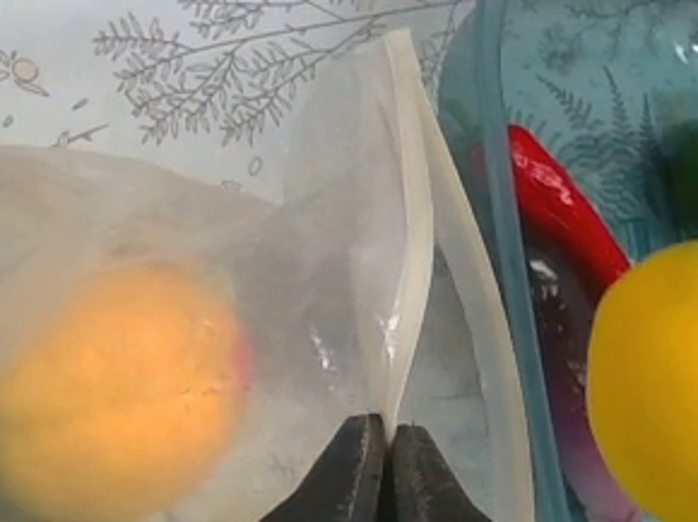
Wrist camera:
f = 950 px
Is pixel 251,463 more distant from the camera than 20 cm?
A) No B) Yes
B

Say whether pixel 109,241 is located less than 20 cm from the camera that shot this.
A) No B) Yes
A

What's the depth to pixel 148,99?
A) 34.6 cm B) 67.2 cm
A

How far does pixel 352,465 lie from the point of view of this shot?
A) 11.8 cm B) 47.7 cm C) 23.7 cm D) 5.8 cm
A

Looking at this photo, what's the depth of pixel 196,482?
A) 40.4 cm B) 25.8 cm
B

